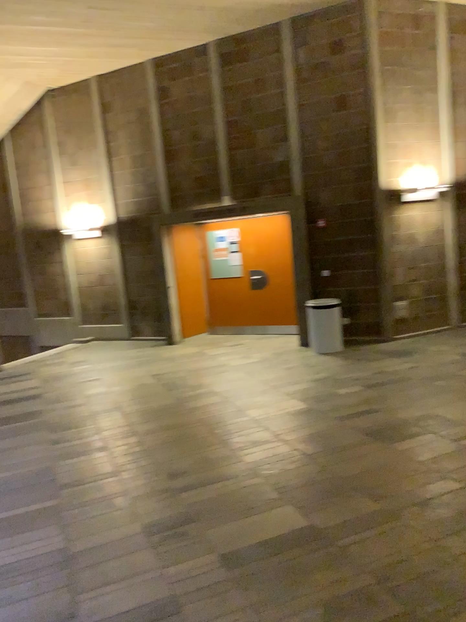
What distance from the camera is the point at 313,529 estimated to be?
2.95 meters

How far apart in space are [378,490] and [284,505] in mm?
621

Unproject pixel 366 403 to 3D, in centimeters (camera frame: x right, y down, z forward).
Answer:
(128, 95, 492)

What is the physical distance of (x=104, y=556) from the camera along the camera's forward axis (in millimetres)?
2898

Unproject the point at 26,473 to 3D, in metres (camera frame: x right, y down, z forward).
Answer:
(-1.62, 1.34, 4.07)

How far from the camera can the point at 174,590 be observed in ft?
8.45

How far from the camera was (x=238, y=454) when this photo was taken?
4094mm

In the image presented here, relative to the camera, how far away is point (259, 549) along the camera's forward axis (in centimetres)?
283

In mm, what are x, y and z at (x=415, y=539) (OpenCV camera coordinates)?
(984, 1263, 2770)

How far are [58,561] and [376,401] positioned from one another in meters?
3.17

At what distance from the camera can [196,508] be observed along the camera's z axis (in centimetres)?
332

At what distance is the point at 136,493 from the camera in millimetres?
3600

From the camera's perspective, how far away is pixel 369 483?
3422 millimetres

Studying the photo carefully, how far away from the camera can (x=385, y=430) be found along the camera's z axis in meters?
4.27
